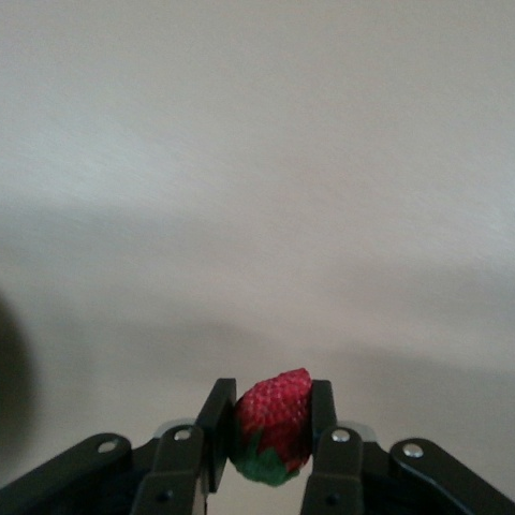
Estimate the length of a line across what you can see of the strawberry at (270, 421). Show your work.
True size ≈ 3.3 cm
Edge pixels: (269, 484), (271, 379)
Apparent size = sqrt((271 - 269)^2 + (484 - 379)^2) = 105 px
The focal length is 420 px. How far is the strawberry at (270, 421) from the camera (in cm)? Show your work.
Distance = focal length * true size / apparent size = 420 * 3.3 / 105 = 13.2 cm
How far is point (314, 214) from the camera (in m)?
0.236
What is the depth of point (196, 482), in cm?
9.0
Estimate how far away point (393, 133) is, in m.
0.230
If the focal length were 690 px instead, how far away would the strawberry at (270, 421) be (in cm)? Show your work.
Distance = focal length * true size / apparent size = 690 * 3.3 / 105 = 21.7 cm
